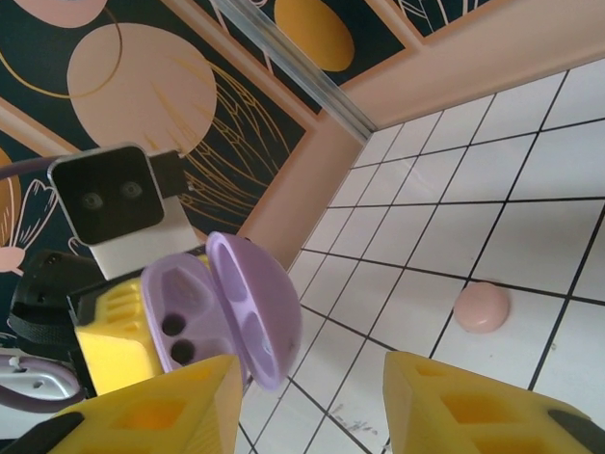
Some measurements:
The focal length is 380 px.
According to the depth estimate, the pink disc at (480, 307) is 34 centimeters from the camera.
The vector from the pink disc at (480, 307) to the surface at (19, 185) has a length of 67 centimeters.
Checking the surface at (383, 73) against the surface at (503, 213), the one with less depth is the surface at (503, 213).
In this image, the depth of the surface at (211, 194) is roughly 75 centimeters.
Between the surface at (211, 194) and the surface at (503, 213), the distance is 53 centimeters.
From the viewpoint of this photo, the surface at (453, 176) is 52 centimeters away.
